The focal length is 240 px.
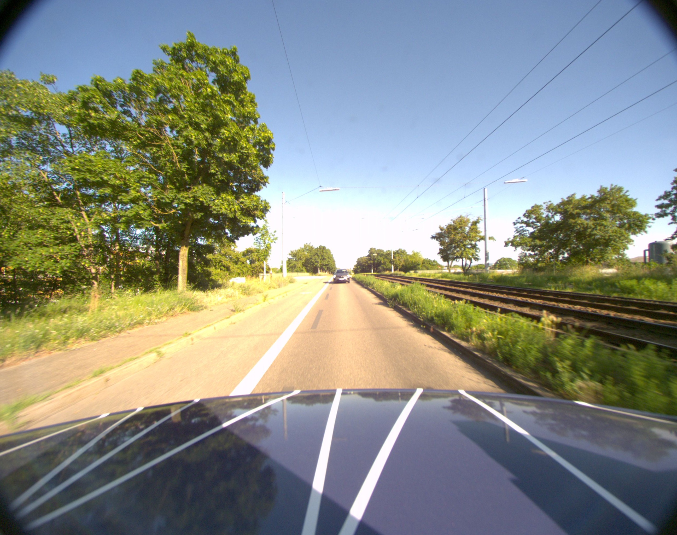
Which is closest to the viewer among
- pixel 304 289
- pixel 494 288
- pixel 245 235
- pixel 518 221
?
pixel 245 235

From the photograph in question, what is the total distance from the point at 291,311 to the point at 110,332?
17.8 ft

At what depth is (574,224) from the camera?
74.5ft

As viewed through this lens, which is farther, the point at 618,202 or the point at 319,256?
the point at 319,256

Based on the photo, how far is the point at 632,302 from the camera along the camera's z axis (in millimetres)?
7919

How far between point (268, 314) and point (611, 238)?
29891mm

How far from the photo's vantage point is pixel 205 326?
7055 millimetres

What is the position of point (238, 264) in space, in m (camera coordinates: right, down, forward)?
(-13.47, -0.74, 31.68)

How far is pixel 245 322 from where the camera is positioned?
8.13 m

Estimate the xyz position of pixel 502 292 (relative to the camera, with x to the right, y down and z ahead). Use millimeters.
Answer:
(8913, 1201, 12992)

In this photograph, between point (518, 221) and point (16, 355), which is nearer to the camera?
point (16, 355)

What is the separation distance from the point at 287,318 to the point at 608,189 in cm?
3128

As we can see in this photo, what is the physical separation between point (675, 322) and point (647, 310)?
7.24 ft

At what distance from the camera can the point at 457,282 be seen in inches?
776

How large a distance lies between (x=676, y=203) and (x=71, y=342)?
55538 millimetres

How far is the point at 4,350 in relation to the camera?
4.26 meters

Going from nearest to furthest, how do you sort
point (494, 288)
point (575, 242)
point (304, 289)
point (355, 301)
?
point (355, 301) → point (494, 288) → point (304, 289) → point (575, 242)

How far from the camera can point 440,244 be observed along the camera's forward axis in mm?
38807

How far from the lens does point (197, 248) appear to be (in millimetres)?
16883

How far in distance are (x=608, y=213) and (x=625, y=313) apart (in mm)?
24445

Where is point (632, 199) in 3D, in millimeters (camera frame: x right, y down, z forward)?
(26952, -6521, 21895)

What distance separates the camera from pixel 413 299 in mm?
9044
